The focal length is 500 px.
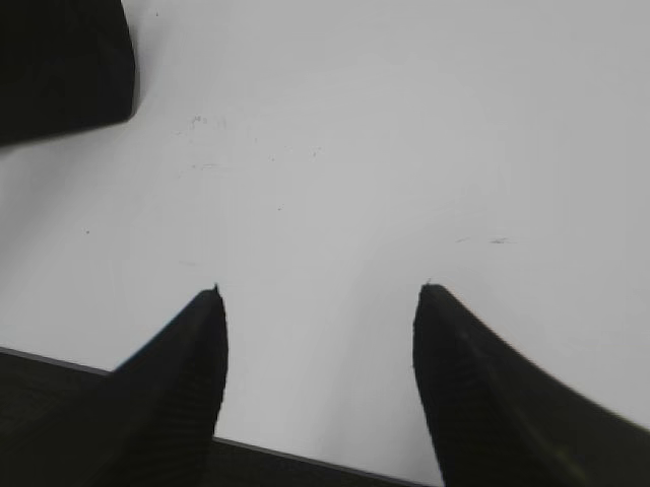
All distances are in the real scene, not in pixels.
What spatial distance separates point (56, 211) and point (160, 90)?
14.7 centimetres

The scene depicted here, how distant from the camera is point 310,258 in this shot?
371 mm

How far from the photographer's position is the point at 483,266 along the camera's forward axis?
1.192 ft

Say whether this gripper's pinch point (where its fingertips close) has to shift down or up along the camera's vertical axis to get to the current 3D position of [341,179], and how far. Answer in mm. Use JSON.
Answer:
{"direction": "up", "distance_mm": 63}

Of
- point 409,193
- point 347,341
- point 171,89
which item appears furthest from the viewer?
point 171,89

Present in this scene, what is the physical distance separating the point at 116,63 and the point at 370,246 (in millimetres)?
263

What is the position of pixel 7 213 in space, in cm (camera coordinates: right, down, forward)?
(-25.5, -0.9, 40.0)

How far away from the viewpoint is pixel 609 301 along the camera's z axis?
347mm

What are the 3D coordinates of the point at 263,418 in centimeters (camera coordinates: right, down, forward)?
(-4.0, 12.1, 31.2)

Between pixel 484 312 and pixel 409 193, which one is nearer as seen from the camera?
pixel 484 312

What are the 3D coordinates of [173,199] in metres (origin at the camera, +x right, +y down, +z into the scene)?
(-0.125, -0.021, 0.403)

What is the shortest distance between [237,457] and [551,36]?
469 mm

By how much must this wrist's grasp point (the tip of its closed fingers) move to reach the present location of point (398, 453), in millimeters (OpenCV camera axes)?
(44, 111, 178)

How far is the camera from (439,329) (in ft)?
0.33

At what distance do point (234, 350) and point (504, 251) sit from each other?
0.21 m

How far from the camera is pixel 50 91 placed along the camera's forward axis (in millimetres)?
415

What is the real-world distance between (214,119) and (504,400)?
41.4 cm

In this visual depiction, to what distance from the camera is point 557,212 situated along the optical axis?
0.39m

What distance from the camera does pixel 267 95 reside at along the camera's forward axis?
0.46 m

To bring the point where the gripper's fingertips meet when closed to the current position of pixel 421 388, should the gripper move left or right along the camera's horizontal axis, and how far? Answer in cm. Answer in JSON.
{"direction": "right", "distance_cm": 2.3}

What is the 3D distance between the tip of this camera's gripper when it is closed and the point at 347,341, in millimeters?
222

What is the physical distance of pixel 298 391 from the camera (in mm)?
320

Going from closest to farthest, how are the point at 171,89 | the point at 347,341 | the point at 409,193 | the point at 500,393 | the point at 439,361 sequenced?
the point at 500,393
the point at 439,361
the point at 347,341
the point at 409,193
the point at 171,89

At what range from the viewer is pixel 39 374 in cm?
33.1

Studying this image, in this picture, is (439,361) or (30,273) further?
(30,273)

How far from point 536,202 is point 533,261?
0.05 m
